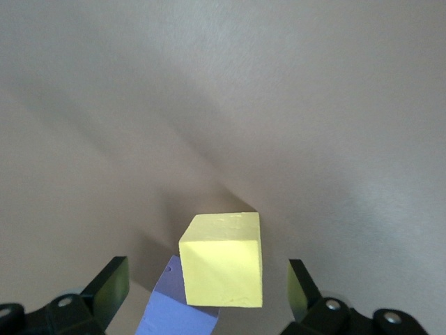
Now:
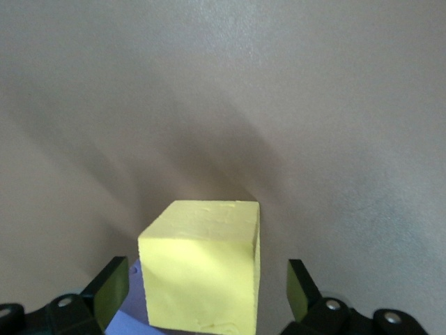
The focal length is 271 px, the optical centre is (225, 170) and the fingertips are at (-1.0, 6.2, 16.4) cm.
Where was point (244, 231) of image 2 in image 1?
[250, 233]
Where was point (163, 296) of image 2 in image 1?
[196, 282]
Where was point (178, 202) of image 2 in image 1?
[198, 215]
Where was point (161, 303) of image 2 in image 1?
[195, 287]
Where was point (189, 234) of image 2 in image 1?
[213, 237]
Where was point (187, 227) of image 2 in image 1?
[210, 233]
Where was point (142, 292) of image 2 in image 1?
[182, 281]
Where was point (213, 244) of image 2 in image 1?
[231, 243]
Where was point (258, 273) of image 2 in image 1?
[261, 263]
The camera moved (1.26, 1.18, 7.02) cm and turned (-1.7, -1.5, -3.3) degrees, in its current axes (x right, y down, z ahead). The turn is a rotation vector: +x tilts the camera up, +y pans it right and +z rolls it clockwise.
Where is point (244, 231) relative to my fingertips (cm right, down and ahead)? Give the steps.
In image 1: (250, 233)
Lens distortion: small, but there's too little parallax to triangulate reliably
Estimated depth ≈ 14.9 cm
Right of the camera = (x - centre x) · depth / focal length = (244 - 225) · 14.9 / 271 = 1.0 cm
Down from the camera = (y - centre y) · depth / focal length = (231 - 170) · 14.9 / 271 = 3.4 cm
From the fingertips = (right, down, depth) - fingertips = (1.0, 3.4, 14.9) - (-1.0, 6.2, 16.4) = (2.0, -2.8, -1.5) cm
Between the fingers? no
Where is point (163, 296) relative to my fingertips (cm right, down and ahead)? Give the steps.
In image 1: (196, 282)
Lens distortion: small
With the camera's turn undone = (196, 282) rotated by (1.7, 1.5, 3.3) degrees = (197, 271)
Parallax in x = 197 - 163 = 34 px
Pixels from centre = 197 - 225 = -28 px
Depth = (focal length · move right - pixels from centre · move ahead) / parallax = (271 · 1.26 - (-28) · 7.02) / 34 = (341.46 - (-196.56)) / 34 = 538.02 / 34 = 15.8 cm
Right of the camera = (x - centre x) · depth / focal length = (163 - 225) · 15.8 / 271 = -3.6 cm
Down from the camera = (y - centre y) · depth / focal length = (296 - 170) · 15.8 / 271 = 7.3 cm
From the fingertips = (right, down, depth) - fingertips = (-3.6, 7.3, 15.8) - (-1.0, 6.2, 16.4) = (-2.6, 1.1, -0.6) cm
Between the fingers? maybe
